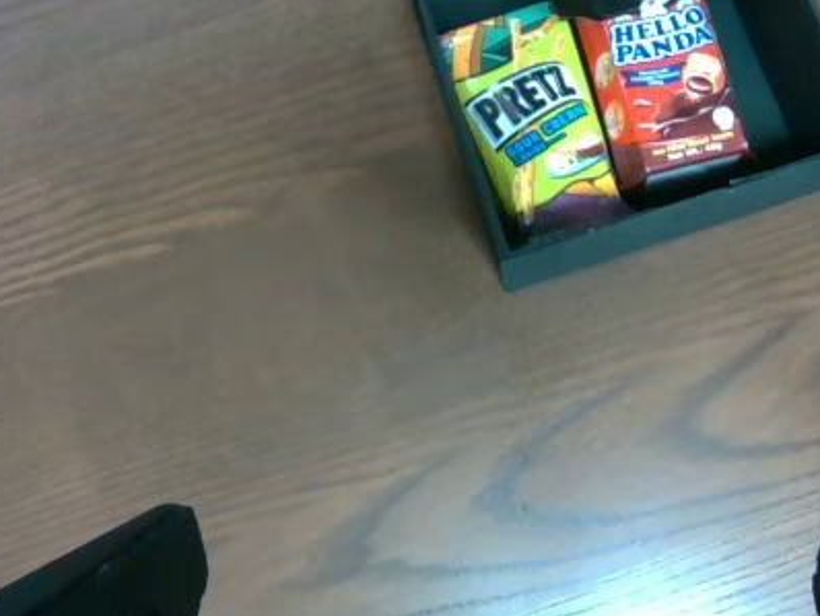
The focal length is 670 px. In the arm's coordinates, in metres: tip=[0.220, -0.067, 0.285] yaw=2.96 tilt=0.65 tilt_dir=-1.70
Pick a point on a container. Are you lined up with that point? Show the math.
Container: pixel (520, 262)
Going straight down, the gripper lands at: (522, 465)
Gap right in the image ~ -0.001 m
Gap up in the image ~ 0.100 m
Image right, in the arm's axes = (cos(yaw), sin(yaw)) = (cos(2.96), sin(2.96)) = (-0.984, 0.181)
Image up, in the arm's axes = (-sin(yaw), cos(yaw)) = (-0.181, -0.984)
Move = gap right * image right + gap up * image up = -0.001 * (-0.984, 0.181) + 0.100 * (-0.181, -0.984) = (-0.017, -0.099) m
Goal = tip + move = (0.220, -0.067) + (-0.017, -0.099) = (0.203, -0.166) m
Distance to move = sqrt((-0.017)**2 + (-0.099)**2) = 0.100 m
Lined up (within 0.02 m)? 0.100 >= 0.02, so no
